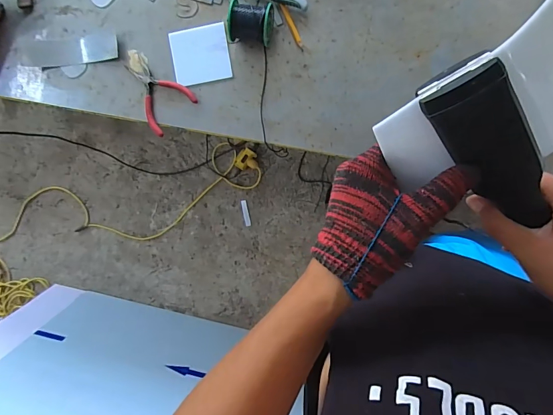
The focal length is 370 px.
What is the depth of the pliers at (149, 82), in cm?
69.5
